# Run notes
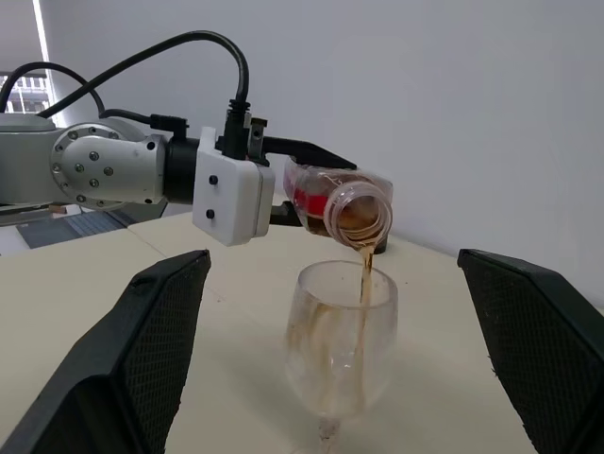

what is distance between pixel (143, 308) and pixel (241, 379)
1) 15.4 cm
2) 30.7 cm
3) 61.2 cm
2)
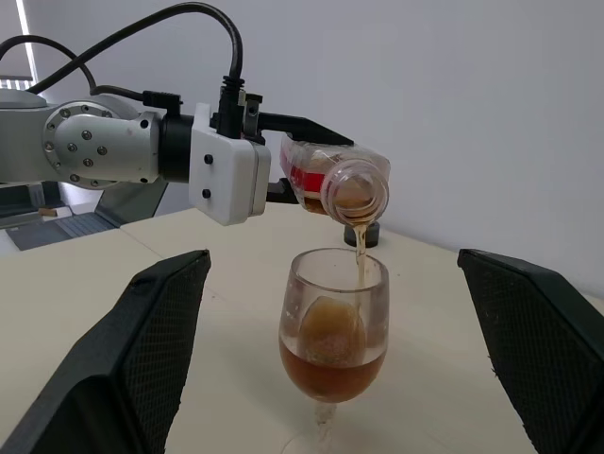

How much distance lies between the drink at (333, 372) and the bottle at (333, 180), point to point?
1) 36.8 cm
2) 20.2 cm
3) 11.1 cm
3)
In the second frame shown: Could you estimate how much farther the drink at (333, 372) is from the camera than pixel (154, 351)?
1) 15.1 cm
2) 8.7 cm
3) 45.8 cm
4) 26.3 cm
1)
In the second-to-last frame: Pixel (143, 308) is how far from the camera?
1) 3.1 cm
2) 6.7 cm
2)
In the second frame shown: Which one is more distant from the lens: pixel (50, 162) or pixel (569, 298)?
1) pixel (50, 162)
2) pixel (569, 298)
1)
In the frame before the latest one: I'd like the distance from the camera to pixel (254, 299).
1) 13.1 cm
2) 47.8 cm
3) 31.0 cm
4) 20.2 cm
2)
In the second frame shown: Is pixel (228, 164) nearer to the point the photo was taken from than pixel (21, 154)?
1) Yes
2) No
1)
